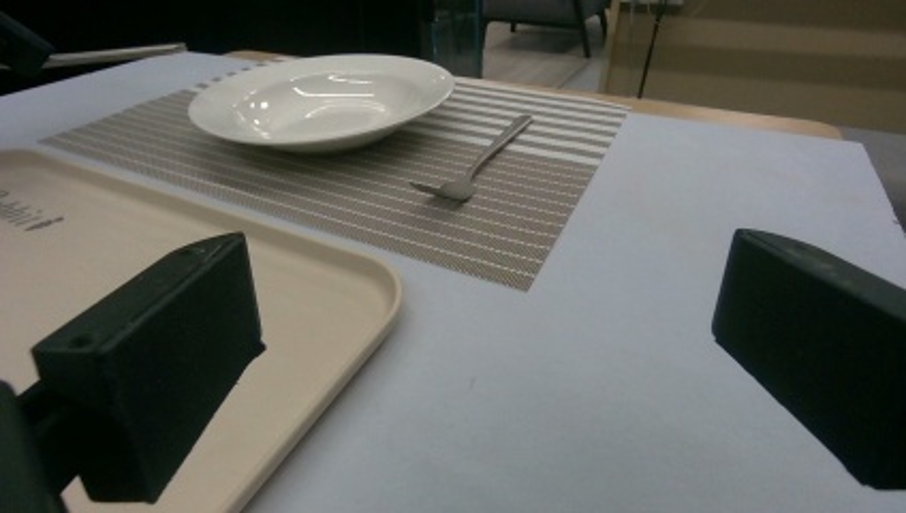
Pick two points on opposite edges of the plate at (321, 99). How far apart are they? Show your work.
Physical size ~ 20.0 cm
Edge pixels: (191, 103), (441, 103)
Apparent size = 441 - 191 = 250 px
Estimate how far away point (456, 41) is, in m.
1.874
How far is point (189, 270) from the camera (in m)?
0.070
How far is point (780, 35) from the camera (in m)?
1.218
